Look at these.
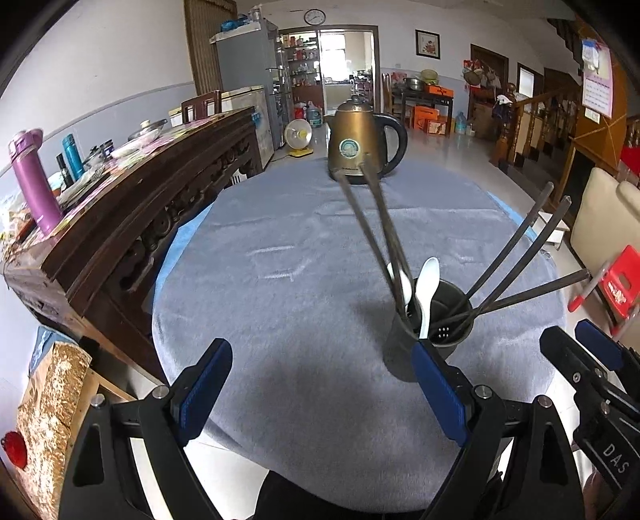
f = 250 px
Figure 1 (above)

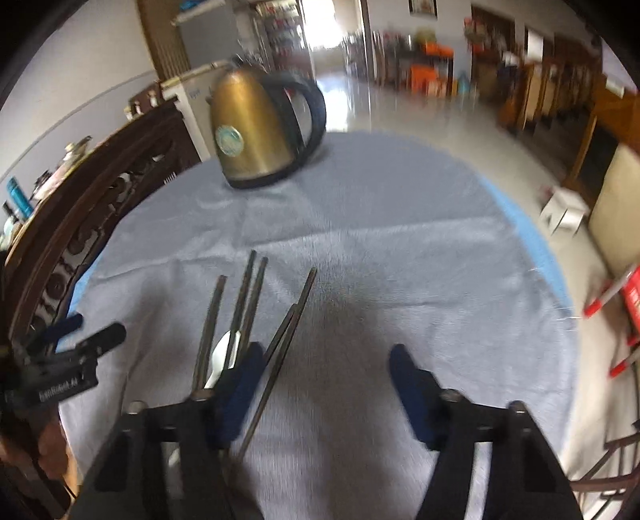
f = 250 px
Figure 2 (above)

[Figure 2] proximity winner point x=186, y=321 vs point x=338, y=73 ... Point x=186, y=321
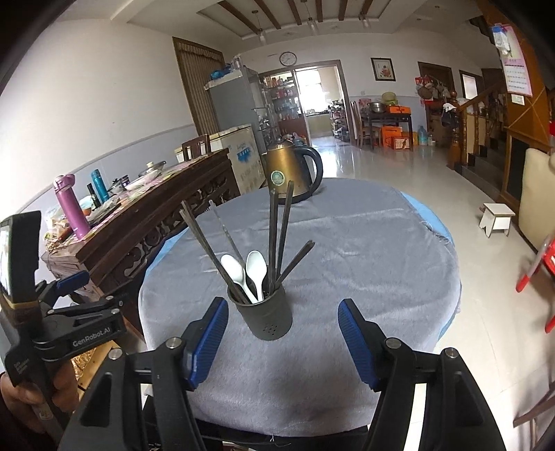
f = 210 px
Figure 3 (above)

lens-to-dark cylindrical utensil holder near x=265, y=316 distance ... 278 mm
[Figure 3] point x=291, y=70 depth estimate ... 3440 mm
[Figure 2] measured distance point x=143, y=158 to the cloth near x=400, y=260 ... 749 mm
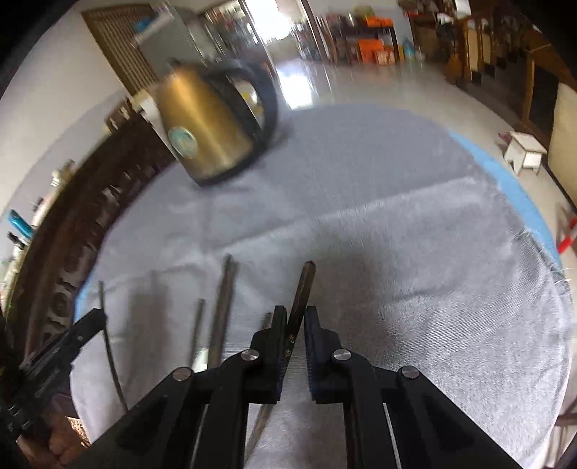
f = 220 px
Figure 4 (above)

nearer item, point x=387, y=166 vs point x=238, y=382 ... Point x=238, y=382
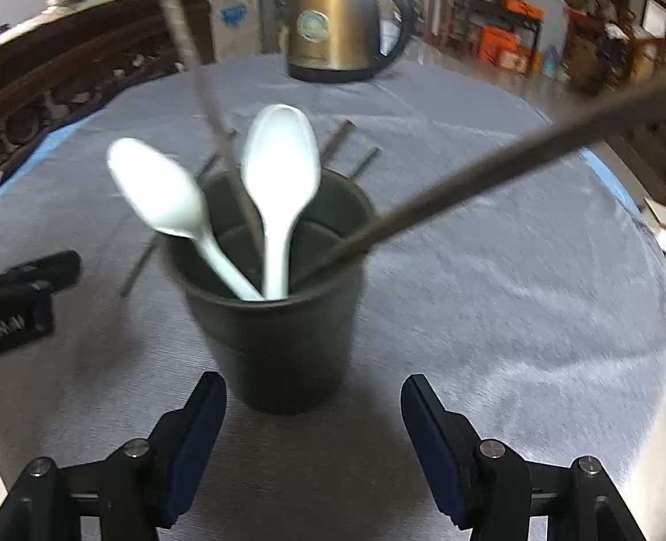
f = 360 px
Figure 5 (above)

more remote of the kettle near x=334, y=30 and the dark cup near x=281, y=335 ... The kettle
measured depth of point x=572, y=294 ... 234 mm
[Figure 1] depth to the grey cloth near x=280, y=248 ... 434 mm
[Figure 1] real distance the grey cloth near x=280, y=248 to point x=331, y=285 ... 128 mm
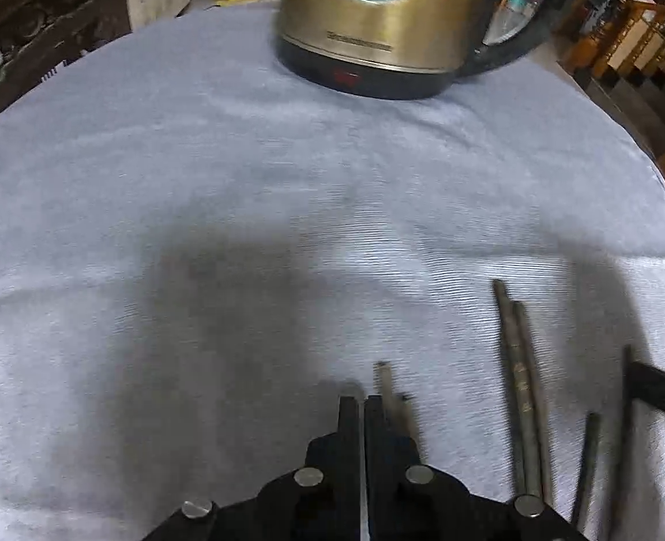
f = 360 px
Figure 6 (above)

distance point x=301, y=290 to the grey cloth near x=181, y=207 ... 76 mm
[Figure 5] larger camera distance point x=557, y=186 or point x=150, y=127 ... Point x=150, y=127
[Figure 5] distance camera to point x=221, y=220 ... 146 mm
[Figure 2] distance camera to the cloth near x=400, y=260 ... 264 mm
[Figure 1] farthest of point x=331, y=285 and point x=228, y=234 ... Point x=228, y=234
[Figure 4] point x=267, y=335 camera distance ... 105 mm
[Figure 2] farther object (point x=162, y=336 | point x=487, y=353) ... Point x=162, y=336
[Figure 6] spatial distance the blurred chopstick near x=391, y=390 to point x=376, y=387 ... 7 mm
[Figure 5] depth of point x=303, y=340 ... 121 mm
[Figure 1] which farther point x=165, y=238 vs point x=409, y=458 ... Point x=165, y=238
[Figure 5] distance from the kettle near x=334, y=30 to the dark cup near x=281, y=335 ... 494 mm
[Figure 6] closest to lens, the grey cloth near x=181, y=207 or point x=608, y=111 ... The grey cloth near x=181, y=207
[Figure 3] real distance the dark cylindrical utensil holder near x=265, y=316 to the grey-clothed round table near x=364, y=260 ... 246 mm
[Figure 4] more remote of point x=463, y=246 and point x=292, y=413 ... Point x=463, y=246
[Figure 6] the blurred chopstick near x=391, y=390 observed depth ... 134 mm
